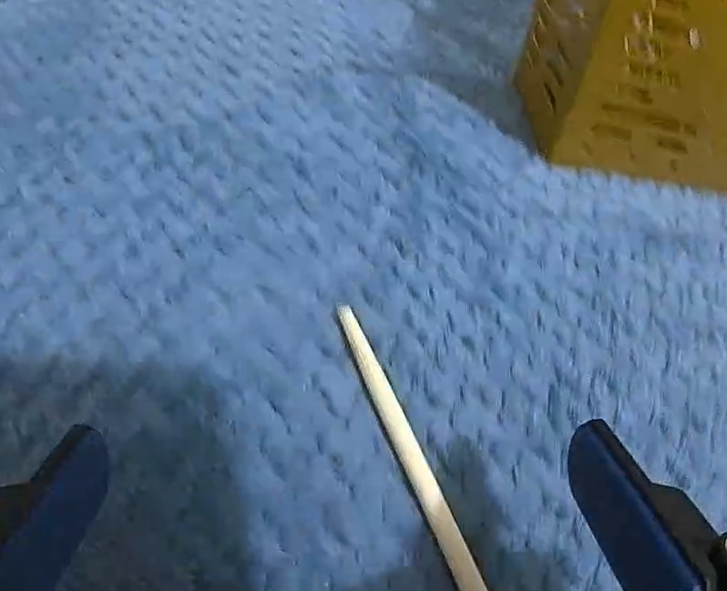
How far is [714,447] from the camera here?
6.11 inches

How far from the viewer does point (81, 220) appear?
184 millimetres

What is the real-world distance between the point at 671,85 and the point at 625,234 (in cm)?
6.4

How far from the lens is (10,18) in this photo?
0.897ft

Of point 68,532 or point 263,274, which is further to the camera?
point 263,274

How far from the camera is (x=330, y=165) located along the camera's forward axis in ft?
0.69

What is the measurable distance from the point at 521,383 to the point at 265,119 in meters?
0.15

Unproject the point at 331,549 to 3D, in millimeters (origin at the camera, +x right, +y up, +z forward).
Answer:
(-8, -64, 131)

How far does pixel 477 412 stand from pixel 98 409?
108mm

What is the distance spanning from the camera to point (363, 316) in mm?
173

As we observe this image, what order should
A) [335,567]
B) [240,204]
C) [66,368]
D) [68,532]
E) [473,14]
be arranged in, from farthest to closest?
[473,14] → [240,204] → [66,368] → [335,567] → [68,532]

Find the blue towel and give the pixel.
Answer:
[62, 202]

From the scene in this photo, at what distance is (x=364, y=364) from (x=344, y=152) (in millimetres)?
94

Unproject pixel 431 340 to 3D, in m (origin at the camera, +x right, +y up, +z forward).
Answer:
(0.021, -0.014, 0.170)

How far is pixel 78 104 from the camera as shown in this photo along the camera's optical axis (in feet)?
0.73

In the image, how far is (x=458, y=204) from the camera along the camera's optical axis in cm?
20.6

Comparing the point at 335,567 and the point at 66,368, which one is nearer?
the point at 335,567

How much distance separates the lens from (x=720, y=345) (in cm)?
18.0
